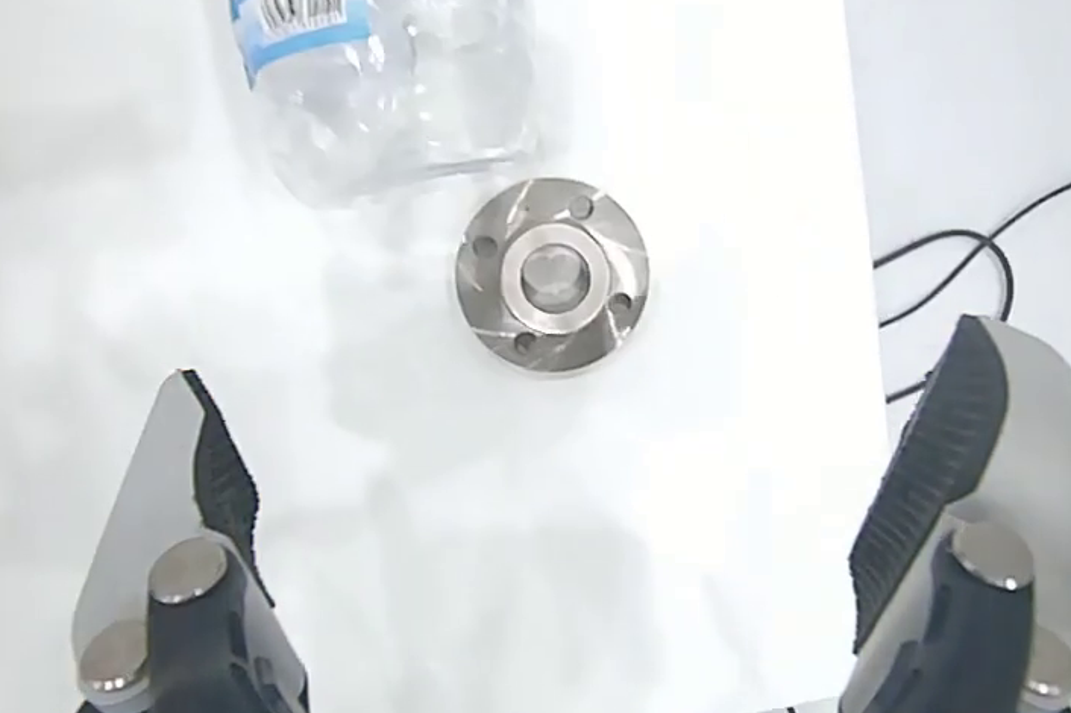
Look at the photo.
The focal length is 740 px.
Wider than 3 cm? I mean the round metal flange located at (548, 260). (Y/N) -> Y
What's the distance from my viewpoint to the round metal flange located at (548, 260)? No need to be exact. Tell me briefly. -> Close to 21 cm.
